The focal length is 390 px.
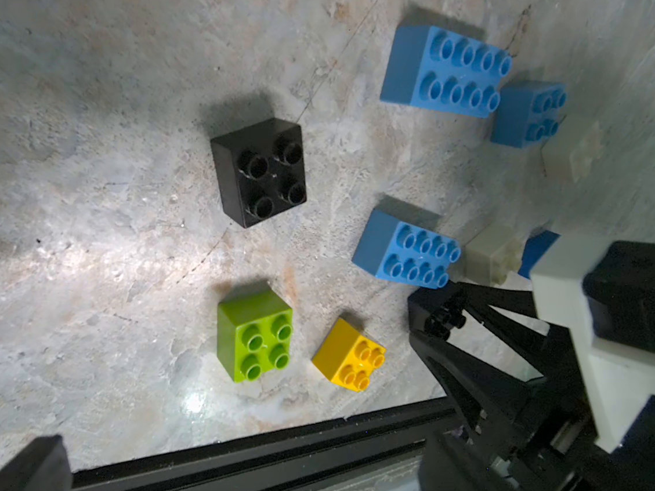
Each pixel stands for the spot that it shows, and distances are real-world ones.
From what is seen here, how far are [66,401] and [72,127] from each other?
0.11 metres

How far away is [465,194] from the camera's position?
0.29 meters

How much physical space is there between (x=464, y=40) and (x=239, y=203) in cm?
12.9

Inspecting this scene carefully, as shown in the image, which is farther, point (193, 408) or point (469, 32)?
point (469, 32)

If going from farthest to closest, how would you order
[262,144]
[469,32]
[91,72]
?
1. [469,32]
2. [262,144]
3. [91,72]

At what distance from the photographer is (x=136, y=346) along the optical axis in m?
0.16

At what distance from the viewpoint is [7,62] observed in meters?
0.10

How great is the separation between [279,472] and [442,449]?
0.684 ft

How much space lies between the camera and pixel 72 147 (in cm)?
11.7

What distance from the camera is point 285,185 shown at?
158 millimetres

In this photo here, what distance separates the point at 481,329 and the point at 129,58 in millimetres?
357

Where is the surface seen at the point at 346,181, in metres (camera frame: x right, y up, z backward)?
(0.007, 0.031, -0.209)

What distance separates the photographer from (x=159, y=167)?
0.14 metres

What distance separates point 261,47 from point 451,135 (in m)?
0.14

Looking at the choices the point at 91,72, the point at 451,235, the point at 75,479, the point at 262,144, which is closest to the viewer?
the point at 91,72

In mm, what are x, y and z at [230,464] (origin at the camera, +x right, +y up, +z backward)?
(-60, -124, -232)

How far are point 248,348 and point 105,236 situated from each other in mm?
77

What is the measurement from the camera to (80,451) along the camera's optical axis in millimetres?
162

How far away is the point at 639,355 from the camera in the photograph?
0.19 meters

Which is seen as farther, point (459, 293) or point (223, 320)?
point (459, 293)

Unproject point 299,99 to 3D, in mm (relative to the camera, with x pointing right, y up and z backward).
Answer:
(-13, 60, -171)

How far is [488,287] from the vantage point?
306mm

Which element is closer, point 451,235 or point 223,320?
point 223,320
